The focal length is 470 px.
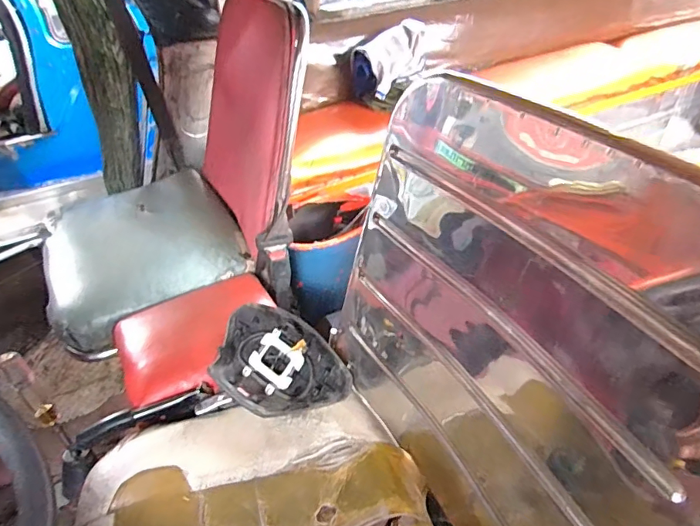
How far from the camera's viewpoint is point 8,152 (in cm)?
236.4

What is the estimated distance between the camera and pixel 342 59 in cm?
155.2

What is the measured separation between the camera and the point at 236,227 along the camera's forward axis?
115.7 centimetres

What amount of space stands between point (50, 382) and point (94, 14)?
99.0 centimetres

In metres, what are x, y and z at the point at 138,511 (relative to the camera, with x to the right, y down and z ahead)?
(-0.271, 0.318, 0.592)

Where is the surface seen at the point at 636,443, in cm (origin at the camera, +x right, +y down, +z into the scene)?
(21.8, 13.8, 36.2)

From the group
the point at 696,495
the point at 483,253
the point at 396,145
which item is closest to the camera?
the point at 696,495

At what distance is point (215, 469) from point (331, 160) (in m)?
0.869

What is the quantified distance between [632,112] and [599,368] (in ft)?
5.790

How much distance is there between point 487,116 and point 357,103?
1.151 meters

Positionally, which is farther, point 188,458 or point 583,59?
point 583,59

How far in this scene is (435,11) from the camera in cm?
166.6

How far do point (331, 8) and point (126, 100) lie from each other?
67.4 centimetres

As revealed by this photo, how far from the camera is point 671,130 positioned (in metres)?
2.178

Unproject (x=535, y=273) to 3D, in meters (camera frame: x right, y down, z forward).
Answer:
(0.171, 0.010, 0.440)

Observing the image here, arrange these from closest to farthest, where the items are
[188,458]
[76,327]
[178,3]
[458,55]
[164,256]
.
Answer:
1. [188,458]
2. [76,327]
3. [164,256]
4. [178,3]
5. [458,55]

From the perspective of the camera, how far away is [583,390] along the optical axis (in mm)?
403

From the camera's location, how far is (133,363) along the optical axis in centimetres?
79.5

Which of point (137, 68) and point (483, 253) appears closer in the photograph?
point (483, 253)

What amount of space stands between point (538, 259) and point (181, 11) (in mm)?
1243

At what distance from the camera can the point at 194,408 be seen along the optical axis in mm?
761

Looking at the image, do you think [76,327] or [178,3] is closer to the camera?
[76,327]

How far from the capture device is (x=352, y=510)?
2.000 ft
